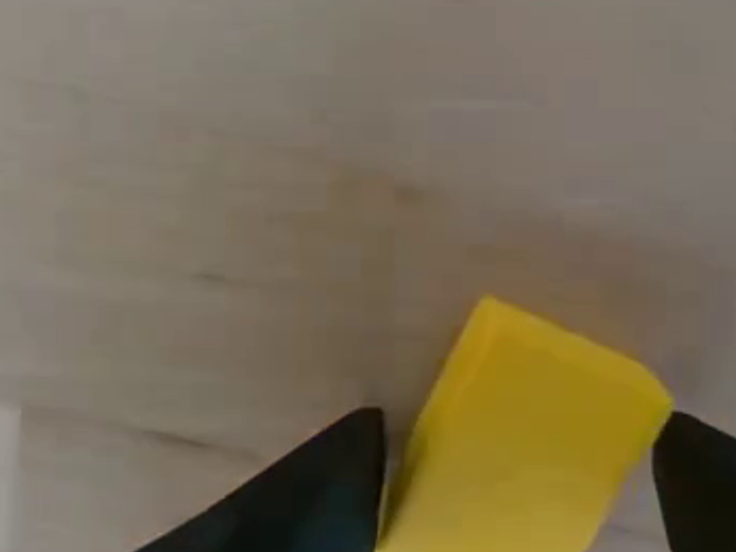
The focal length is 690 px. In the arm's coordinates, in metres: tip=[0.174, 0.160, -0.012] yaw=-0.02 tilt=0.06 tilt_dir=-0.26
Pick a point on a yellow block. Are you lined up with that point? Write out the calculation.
Yellow block: pixel (516, 491)
Going straight down, the gripper lands at: (525, 432)
Error right in the picture ≈ -0.003 m
Error up in the picture ≈ -0.002 m
Picture right, in the arm's axes = (cos(yaw), sin(yaw)) = (cos(-0.02), sin(-0.02)) = (1.000, -0.020)
Picture up, in the arm's axes = (-sin(yaw), cos(yaw)) = (0.020, 1.000)
Move = error right × picture right + error up × picture up = -0.003 × (1.000, -0.020) + (-0.002) × (0.020, 1.000) = (-0.003, -0.002) m
Target = tip + move = (0.174, 0.160) + (-0.003, -0.002) = (0.171, 0.158) m
Distance to move = √((-0.003)² + (-0.002)²) = 0.004 m
Lined up (within 0.02 m)? 0.004 < 0.02, so yes
